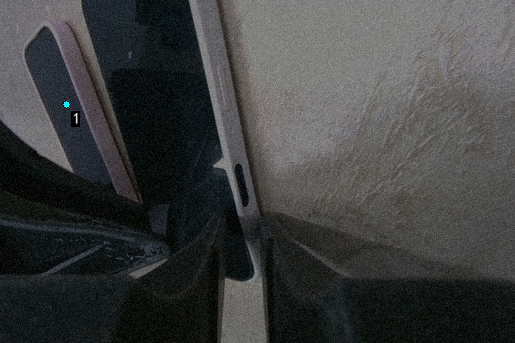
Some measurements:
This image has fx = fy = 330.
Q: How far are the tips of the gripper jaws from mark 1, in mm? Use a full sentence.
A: The distance from the fingertips to mark 1 is 160 mm.
